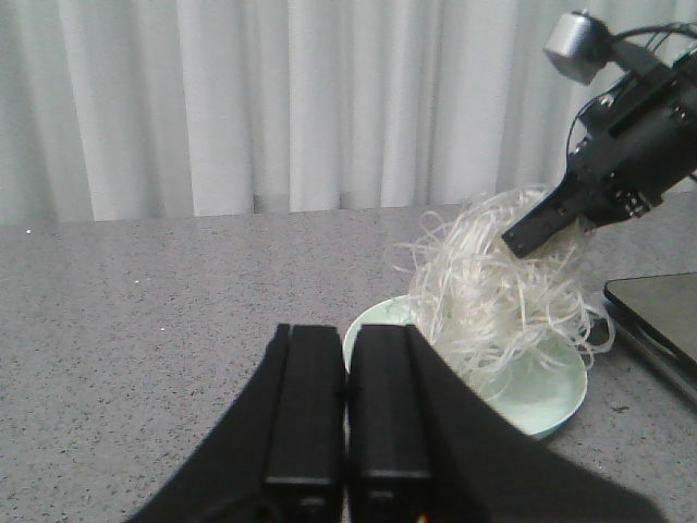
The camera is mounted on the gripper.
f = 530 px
Q: What distance is the surface at (x=57, y=113) from the camera at? [centimeters]
A: Maybe 70.9 cm.
Q: Give the depth of the plate near (x=555, y=409) relative to the camera. [centimeters]
A: 39.4 cm, roughly.
Q: farther from camera: the vermicelli near (x=496, y=283) than the surface at (x=453, y=23)?
A: no
Q: the camera and the surface at (x=263, y=453) less than 11 cm apart?
A: yes
Q: What's the z-distance of the surface at (x=674, y=302) from the camera? [centimeters]
A: Estimated at 47.7 cm.
Q: Work out how far the surface at (x=459, y=414) is from the camera's viewpoint. [centimeters]
A: 7.9 cm.
